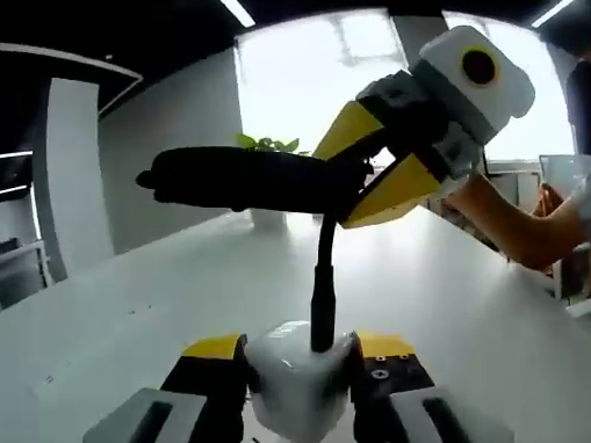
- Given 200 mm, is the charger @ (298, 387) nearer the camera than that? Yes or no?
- Yes
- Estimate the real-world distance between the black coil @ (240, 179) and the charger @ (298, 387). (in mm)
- About 78 mm
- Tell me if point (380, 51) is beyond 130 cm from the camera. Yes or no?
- Yes
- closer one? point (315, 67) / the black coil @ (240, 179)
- The black coil @ (240, 179)
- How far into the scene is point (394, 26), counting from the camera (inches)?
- About 68.8 in
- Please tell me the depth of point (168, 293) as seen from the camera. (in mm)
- About 409 mm
